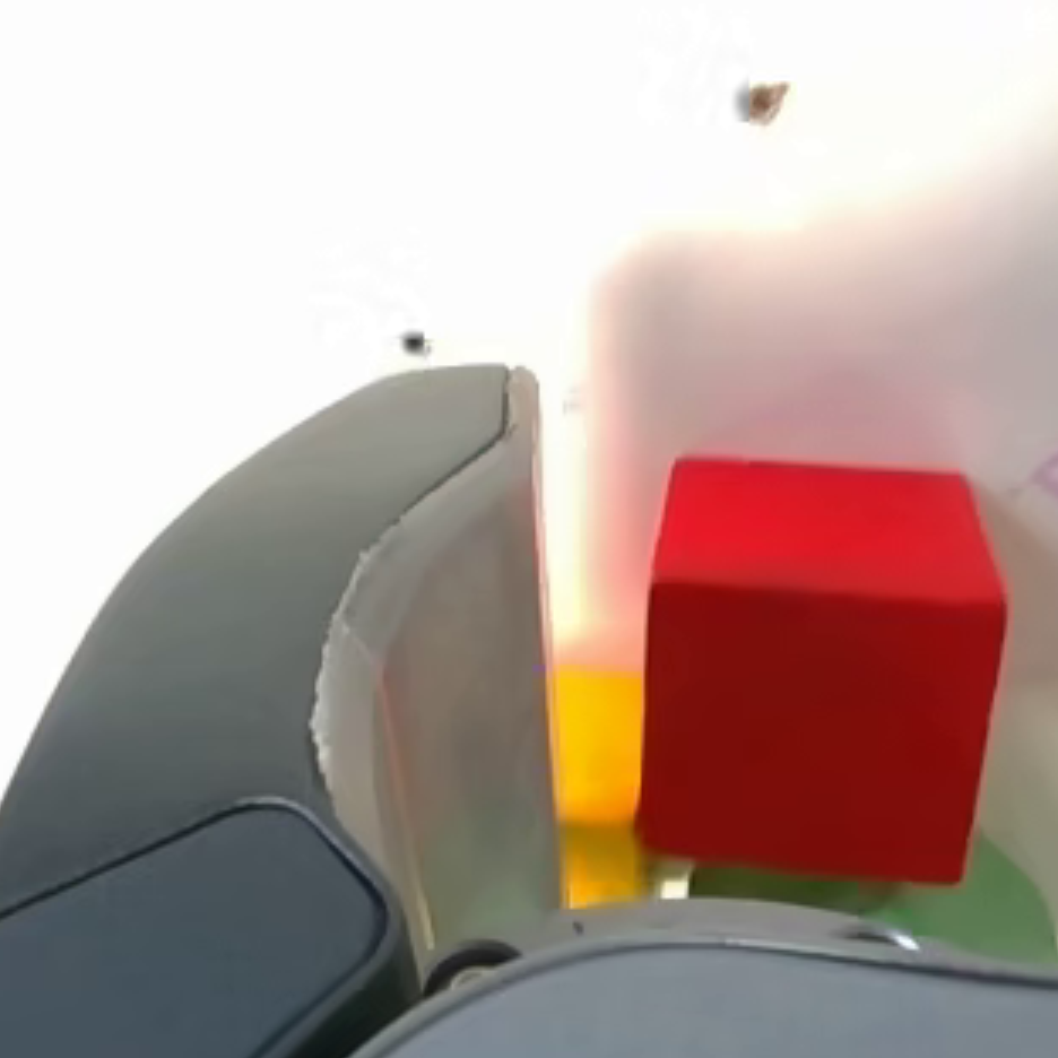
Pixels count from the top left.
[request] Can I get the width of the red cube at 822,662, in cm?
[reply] 4.0 centimetres.
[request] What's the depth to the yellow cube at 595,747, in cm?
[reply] 19.5 centimetres.
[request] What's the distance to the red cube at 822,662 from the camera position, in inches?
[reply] 6.0 inches.
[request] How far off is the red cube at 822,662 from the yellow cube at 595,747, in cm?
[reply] 5.1 centimetres.
